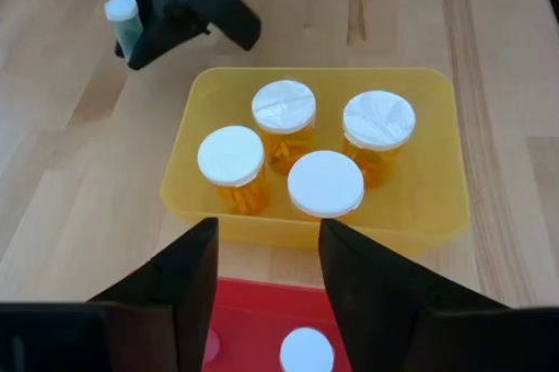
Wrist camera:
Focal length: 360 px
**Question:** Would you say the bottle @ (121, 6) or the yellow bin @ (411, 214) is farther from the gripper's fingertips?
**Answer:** bottle

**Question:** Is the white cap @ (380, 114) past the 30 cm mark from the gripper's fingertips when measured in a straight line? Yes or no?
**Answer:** no

